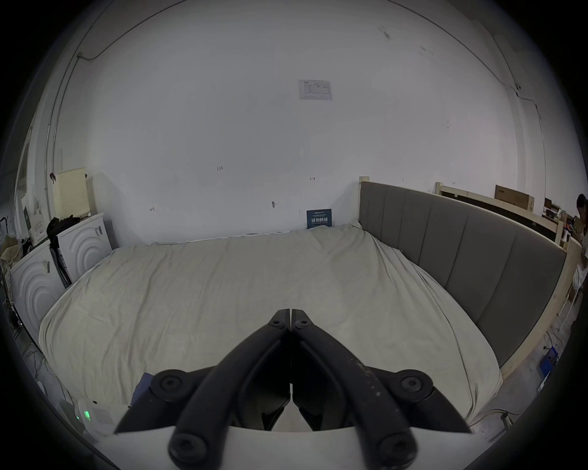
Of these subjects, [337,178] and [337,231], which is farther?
[337,178]

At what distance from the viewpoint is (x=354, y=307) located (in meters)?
0.447

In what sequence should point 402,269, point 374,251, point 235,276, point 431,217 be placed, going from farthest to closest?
point 374,251, point 235,276, point 402,269, point 431,217

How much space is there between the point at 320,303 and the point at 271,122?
1.058m

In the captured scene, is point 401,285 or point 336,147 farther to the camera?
point 336,147

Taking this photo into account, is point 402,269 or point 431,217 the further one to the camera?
point 402,269

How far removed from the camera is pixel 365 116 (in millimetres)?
971

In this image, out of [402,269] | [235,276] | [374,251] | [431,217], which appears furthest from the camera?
[374,251]

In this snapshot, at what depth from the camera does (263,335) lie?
76mm

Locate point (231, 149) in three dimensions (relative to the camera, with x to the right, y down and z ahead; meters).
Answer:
(-0.408, -0.559, 0.989)

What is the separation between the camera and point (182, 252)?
0.882 m

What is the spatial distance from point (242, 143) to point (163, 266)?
34.02 inches

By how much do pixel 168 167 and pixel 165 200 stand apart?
24.6 centimetres

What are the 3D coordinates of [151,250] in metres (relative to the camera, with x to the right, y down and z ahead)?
(-0.967, 0.100, 0.920)

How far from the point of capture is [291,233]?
42.98 inches

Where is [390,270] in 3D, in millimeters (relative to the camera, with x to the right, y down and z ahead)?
(350, 127, 561)

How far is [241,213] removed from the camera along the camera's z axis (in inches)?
44.89

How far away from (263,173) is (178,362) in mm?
1061

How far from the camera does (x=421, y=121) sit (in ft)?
3.202

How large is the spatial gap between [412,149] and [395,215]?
858 millimetres

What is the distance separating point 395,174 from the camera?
3.702 ft

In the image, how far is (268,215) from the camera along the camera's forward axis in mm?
1162

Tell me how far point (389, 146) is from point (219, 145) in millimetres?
1198
